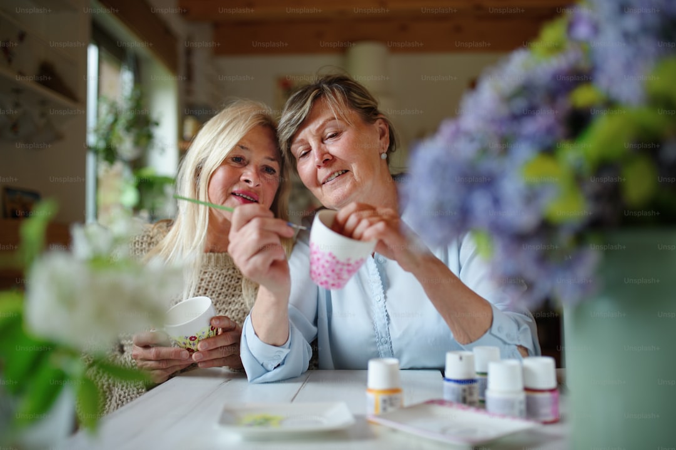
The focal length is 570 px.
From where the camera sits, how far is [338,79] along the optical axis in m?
1.69

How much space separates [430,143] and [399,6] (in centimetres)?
425

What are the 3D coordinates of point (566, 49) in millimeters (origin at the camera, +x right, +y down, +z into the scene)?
(234, -180, 589)

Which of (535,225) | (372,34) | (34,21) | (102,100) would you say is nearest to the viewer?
(535,225)

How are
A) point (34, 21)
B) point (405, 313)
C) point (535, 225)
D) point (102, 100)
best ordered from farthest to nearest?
point (102, 100), point (34, 21), point (405, 313), point (535, 225)

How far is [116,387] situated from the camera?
162 centimetres

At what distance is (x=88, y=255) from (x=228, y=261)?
113 cm

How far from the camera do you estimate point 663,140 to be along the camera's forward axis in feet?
1.70

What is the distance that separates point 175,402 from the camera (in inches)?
39.5

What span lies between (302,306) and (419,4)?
3621 mm

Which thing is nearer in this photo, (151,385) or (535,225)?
(535,225)

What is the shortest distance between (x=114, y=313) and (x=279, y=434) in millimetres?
325

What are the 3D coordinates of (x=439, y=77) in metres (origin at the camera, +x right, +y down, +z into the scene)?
(0.93, -1.35, 5.29)

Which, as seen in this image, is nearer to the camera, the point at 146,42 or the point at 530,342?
the point at 530,342

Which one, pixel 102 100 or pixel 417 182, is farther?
pixel 102 100

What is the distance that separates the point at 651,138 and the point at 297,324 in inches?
42.8

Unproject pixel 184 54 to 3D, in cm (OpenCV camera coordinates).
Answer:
(-127, -141, 475)

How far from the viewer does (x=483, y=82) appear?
1.95 feet

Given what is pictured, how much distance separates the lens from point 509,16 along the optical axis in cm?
516

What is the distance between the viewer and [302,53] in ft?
17.4

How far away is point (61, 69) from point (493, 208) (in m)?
2.47

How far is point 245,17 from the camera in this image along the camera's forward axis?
4.91m

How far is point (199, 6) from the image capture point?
15.3ft
